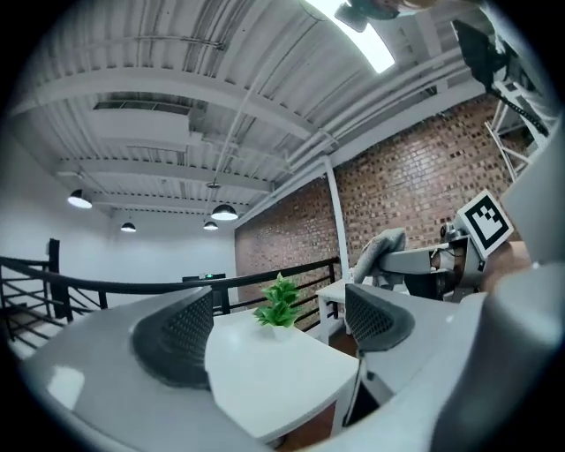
Q: Need depth of the spot at pixel (279, 290) from the camera.
A: The z-distance from the camera to the spot at pixel (279, 290) is 21.5 inches.
